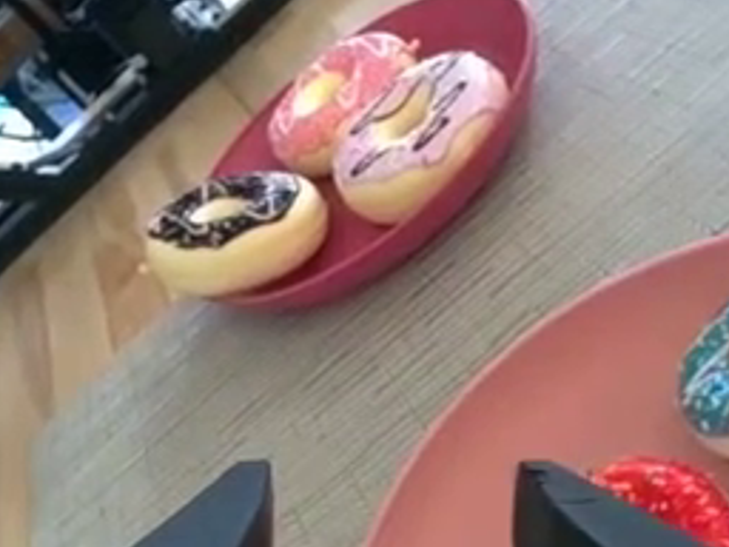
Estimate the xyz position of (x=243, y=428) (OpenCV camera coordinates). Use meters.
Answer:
(-0.050, 0.064, 0.374)

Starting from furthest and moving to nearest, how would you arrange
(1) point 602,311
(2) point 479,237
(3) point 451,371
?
(2) point 479,237
(3) point 451,371
(1) point 602,311

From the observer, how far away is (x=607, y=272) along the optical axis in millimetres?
309

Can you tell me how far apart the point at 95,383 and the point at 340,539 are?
23.4cm

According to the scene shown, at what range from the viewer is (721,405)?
8.35 inches

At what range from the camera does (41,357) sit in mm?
555

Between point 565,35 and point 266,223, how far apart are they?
0.522ft

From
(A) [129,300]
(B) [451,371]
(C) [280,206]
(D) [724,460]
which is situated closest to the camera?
(D) [724,460]

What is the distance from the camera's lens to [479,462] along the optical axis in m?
0.258

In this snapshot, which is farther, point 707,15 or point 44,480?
point 44,480

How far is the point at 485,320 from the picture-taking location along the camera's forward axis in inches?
12.95

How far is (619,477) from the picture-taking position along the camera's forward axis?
8.74 inches

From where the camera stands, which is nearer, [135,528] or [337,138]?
[135,528]

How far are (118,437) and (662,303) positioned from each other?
278 millimetres

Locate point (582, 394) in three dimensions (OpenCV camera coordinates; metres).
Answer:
(0.060, 0.034, 0.259)

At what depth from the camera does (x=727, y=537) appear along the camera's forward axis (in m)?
0.197

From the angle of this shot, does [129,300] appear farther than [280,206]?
Yes

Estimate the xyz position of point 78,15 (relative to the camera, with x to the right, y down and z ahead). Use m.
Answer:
(-0.207, -0.185, 0.677)

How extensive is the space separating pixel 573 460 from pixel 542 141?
16.8 cm

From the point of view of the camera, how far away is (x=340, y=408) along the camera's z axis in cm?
34.5

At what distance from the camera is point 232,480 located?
0.098 meters

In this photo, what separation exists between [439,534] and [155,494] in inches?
6.84

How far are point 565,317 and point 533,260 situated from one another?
0.253 feet
